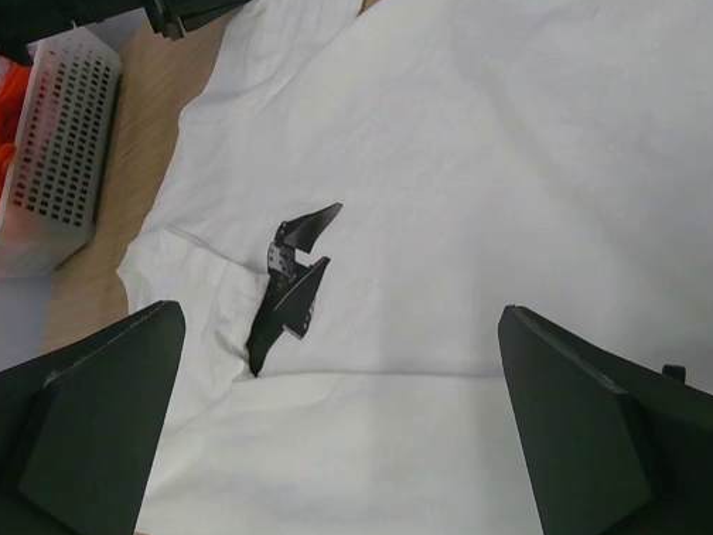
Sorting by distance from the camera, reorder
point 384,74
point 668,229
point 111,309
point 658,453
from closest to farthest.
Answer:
1. point 658,453
2. point 668,229
3. point 384,74
4. point 111,309

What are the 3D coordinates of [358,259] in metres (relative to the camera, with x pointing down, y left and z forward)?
(-0.004, -0.001, 0.291)

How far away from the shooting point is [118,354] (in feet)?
0.359

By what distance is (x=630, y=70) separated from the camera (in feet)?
0.663

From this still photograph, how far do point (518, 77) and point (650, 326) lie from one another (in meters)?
0.121

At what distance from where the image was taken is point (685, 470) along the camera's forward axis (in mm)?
70

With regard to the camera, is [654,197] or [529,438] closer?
[529,438]

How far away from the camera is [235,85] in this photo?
1.485 feet

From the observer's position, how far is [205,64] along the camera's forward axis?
20.29 inches

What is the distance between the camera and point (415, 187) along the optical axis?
27.1cm

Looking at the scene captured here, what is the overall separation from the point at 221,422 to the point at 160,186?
27.3 cm

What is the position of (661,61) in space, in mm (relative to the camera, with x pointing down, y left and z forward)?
(-73, -108, 194)

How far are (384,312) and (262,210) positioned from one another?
0.474 ft

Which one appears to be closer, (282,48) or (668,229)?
(668,229)

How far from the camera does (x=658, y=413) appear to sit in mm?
78

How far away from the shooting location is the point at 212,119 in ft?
1.532

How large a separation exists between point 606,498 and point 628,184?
0.439 ft

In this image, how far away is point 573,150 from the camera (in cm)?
21.2

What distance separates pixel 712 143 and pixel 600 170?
1.41 inches

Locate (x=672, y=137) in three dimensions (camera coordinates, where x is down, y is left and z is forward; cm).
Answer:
(-4.4, -10.6, 18.5)

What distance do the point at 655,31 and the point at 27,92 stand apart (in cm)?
63.1

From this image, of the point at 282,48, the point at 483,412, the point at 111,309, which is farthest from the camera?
the point at 111,309

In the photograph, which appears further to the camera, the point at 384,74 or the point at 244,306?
the point at 244,306
